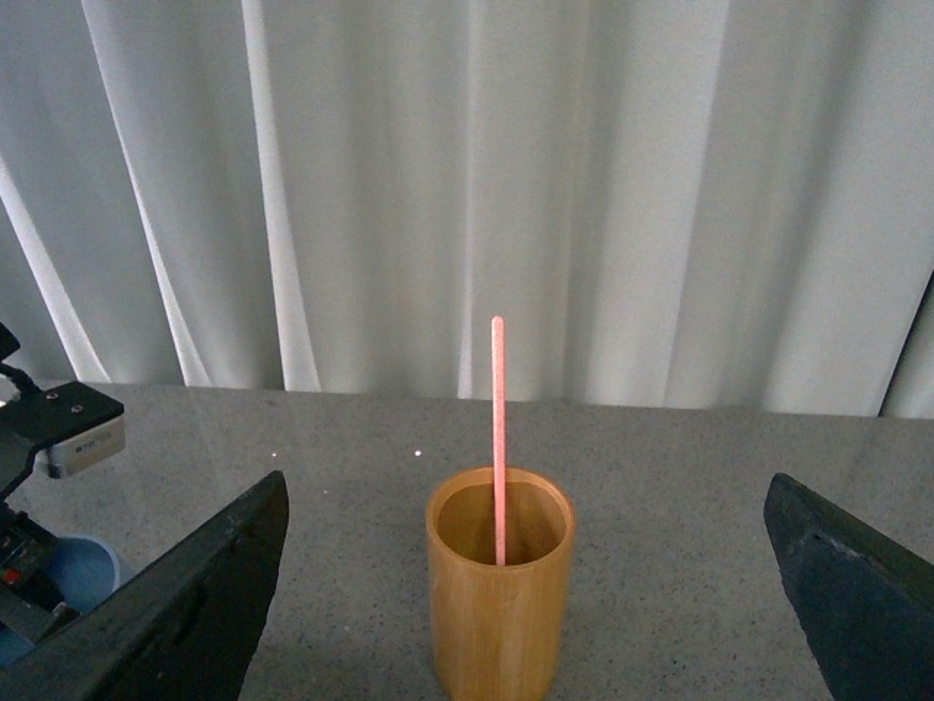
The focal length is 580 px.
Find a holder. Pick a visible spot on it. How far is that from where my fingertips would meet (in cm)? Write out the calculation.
Where the fingertips would meet: at (513, 488), depth ~ 10.0 cm
Holder: at (501, 606), depth ~ 29.6 cm
Ahead = object depth - fingertip depth = 29.6 - 10.0 = 19.6 cm
Right of the fingertips ~ 0.9 cm
Down from the fingertips ~ 10.5 cm
Distance = sqrt(ahead**2 + right**2 + down**2) = sqrt(19.6**2 + 0.9**2 + 10.5**2) = 22.3 cm
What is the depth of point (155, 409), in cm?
63.9
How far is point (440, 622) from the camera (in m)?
0.330
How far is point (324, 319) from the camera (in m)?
0.612
